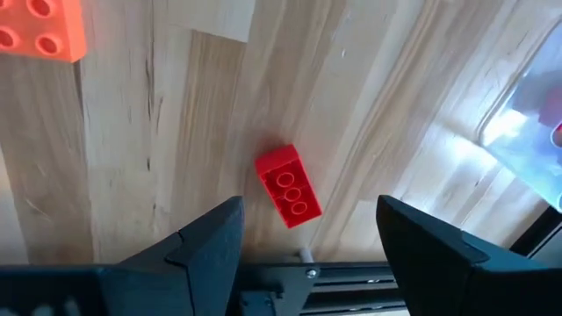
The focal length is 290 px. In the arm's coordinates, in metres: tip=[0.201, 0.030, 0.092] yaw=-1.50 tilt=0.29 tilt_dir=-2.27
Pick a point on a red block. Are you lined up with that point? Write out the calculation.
Red block: pixel (279, 168)
Going straight down, the gripper lands at: (269, 105)
Offset right in the image ≈ 0.003 m
Offset up in the image ≈ -0.041 m
Image right, in the arm's axes = (cos(yaw), sin(yaw)) = (cos(-1.50), sin(-1.50)) = (0.071, -0.997)
Image up, in the arm's axes = (-sin(yaw), cos(yaw)) = (0.997, 0.071)
Move = offset right × image right + offset up × image up = 0.003 × (0.071, -0.997) + (-0.041) × (0.997, 0.071) = (-0.041, -0.006) m
Target = tip + move = (0.201, 0.030) + (-0.041, -0.006) = (0.160, 0.024) m
Length of the move = √((-0.041)² + (-0.006)²) = 0.041 m
Lined up (within 0.02 m)? 0.041 ≥ 0.02, so no
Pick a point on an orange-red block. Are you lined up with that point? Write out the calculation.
Orange-red block: pixel (41, 25)
Going straight down, the gripper lands at: (269, 105)
Offset right in the image ≈ -0.106 m
Offset up in the image ≈ 0.058 m
Image right, in the arm's axes = (cos(yaw), sin(yaw)) = (cos(-1.50), sin(-1.50)) = (0.071, -0.997)
Image up, in the arm's axes = (-sin(yaw), cos(yaw)) = (0.997, 0.071)
Move = offset right × image right + offset up × image up = -0.106 × (0.071, -0.997) + 0.058 × (0.997, 0.071) = (0.050, 0.110) m
Target = tip + move = (0.201, 0.030) + (0.050, 0.110) = (0.251, 0.140) m
Length of the move = √(0.050² + 0.110²) = 0.121 m
Lined up (within 0.02 m)? 0.121 ≥ 0.02, so no
